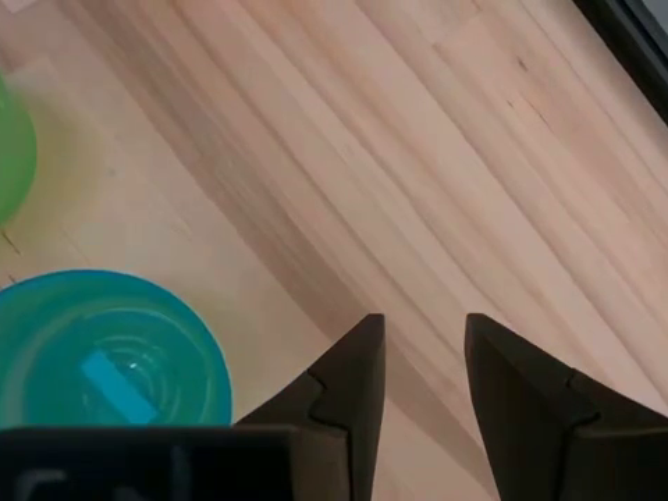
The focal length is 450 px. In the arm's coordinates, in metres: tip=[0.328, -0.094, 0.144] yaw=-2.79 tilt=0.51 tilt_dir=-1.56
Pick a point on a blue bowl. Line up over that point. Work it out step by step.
Blue bowl: pixel (88, 368)
Going straight down, the gripper lands at: (358, 317)
Gap right in the image ≈ -0.136 m
Gap up in the image ≈ -0.025 m
Image right, in the arm's axes = (cos(yaw), sin(yaw)) = (cos(-2.79), sin(-2.79)) = (-0.939, -0.344)
Image up, in the arm's axes = (-sin(yaw), cos(yaw)) = (0.344, -0.939)
Move = gap right × image right + gap up × image up = -0.136 × (-0.939, -0.344) + (-0.025) × (0.344, -0.939) = (0.119, 0.070) m
Goal = tip + move = (0.328, -0.094) + (0.119, 0.070) = (0.447, -0.024) m
Distance to move = √(0.119² + 0.070²) = 0.138 m
Lined up to begin with (within 0.02 m)? 0.138 ≥ 0.02, so no
